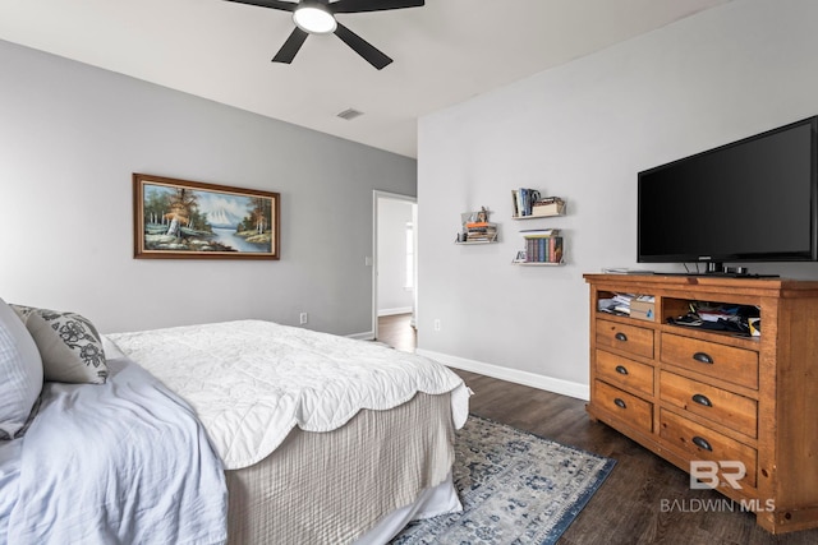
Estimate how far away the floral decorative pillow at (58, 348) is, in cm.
127.9
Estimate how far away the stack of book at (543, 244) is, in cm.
315.4
